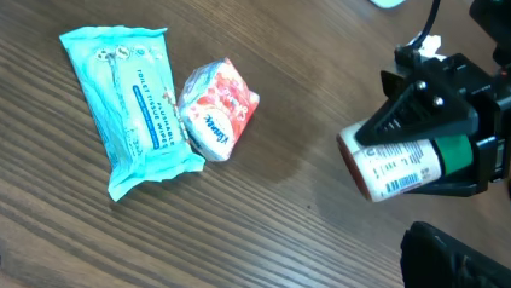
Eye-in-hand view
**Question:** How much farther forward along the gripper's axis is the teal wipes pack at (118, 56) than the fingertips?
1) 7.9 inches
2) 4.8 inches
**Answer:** 1

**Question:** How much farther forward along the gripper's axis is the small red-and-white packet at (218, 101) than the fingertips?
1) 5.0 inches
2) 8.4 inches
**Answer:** 2

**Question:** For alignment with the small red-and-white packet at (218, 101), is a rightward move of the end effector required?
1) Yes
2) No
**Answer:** 1

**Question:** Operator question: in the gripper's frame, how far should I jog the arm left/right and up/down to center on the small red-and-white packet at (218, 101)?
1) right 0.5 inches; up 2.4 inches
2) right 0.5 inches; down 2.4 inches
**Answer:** 2

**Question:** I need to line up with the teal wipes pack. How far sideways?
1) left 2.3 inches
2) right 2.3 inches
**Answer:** 1

